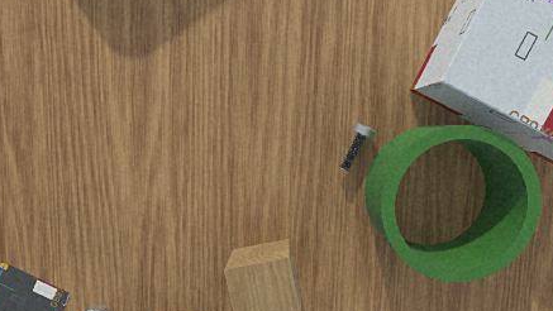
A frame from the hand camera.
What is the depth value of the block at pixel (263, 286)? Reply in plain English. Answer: In this image, the depth of the block at pixel (263, 286) is roughly 23.2 centimetres.
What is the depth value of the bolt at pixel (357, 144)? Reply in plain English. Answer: In this image, the depth of the bolt at pixel (357, 144) is roughly 25.4 centimetres.
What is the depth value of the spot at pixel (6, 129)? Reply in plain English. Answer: In this image, the depth of the spot at pixel (6, 129) is roughly 27.2 centimetres.
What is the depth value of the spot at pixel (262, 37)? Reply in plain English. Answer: In this image, the depth of the spot at pixel (262, 37) is roughly 26.2 centimetres.
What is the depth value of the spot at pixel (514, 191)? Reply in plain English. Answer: In this image, the depth of the spot at pixel (514, 191) is roughly 22.8 centimetres.
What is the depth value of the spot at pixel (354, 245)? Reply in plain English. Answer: In this image, the depth of the spot at pixel (354, 245) is roughly 27.0 centimetres.
